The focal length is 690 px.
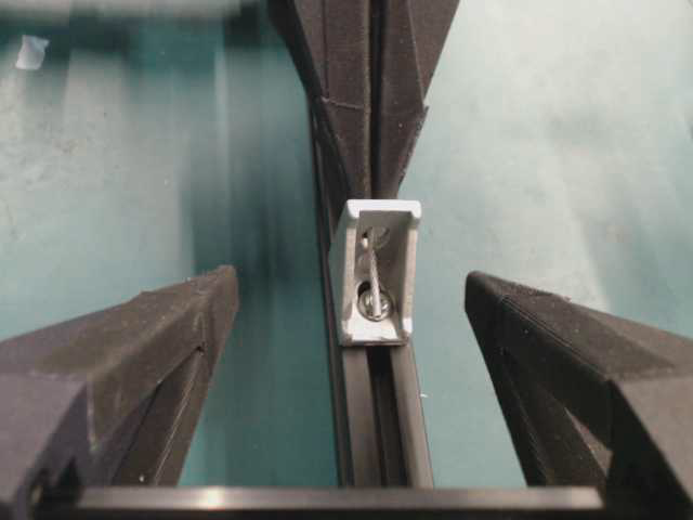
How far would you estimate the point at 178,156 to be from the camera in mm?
244

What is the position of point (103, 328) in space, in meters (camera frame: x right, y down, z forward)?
(-0.037, 0.012, 0.110)

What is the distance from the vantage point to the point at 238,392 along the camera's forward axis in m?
0.20

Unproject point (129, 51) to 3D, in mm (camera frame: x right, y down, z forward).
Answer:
(-80, -79, 266)

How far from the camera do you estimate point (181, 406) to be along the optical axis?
0.436 feet

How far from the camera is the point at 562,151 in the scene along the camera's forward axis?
0.929 ft

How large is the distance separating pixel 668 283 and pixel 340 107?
0.530 ft

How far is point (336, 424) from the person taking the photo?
0.18 m

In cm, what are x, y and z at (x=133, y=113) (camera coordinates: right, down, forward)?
(-7.3, -5.2, 25.1)

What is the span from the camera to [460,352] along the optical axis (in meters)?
0.23

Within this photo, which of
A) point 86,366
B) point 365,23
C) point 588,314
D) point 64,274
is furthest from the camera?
point 64,274

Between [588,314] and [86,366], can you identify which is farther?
[588,314]

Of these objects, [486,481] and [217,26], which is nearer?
[486,481]

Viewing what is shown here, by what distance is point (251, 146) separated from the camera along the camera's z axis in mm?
253

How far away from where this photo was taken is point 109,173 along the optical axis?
235mm

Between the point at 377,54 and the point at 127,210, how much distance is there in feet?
0.35

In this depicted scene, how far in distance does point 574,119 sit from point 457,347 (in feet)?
0.42

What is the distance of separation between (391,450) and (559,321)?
2.62 inches

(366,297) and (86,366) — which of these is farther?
(366,297)

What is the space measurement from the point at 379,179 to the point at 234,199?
0.272ft

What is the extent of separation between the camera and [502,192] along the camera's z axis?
0.27 metres

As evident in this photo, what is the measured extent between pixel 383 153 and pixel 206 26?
14.5 cm

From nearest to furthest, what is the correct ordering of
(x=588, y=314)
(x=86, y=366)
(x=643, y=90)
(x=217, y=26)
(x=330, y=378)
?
(x=86, y=366)
(x=588, y=314)
(x=330, y=378)
(x=217, y=26)
(x=643, y=90)
